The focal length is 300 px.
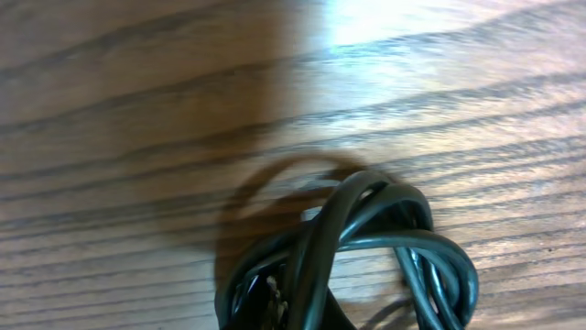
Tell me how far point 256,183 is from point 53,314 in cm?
7.9

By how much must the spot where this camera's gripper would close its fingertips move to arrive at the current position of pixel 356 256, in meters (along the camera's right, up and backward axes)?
(0.022, 0.004, -0.003)

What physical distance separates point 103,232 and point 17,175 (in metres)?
0.025

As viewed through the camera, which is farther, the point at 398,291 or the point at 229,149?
the point at 398,291

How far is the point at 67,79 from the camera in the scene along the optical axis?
67 millimetres

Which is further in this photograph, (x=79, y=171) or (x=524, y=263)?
(x=524, y=263)

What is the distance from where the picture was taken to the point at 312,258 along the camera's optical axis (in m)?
0.068

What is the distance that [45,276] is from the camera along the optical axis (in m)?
0.088

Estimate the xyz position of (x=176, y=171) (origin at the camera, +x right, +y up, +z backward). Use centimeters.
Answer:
(-3.1, -0.2, -7.9)

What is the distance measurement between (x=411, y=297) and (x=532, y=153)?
0.062m

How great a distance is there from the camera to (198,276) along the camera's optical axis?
0.308 ft

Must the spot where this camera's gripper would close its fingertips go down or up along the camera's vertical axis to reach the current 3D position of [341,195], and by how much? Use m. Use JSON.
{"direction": "up", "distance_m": 0.026}

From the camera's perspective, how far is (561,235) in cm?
10.5

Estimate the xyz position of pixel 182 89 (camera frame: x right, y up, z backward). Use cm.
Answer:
(-2.7, 1.8, -7.1)

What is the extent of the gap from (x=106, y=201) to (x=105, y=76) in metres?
0.033

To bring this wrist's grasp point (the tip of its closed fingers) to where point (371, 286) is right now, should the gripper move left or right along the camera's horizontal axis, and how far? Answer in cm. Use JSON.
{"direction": "right", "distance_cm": 2.8}

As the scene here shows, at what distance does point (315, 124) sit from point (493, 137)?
0.053 meters

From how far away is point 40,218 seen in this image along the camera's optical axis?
0.264ft

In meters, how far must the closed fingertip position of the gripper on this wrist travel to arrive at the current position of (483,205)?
0.066

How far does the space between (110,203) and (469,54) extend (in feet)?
0.337

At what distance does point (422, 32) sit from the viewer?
72 mm

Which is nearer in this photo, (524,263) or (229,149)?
(229,149)

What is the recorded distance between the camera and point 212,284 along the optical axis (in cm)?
9.6

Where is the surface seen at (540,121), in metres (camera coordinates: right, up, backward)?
(0.072, 0.013, -0.086)

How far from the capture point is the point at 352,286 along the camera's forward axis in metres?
0.103
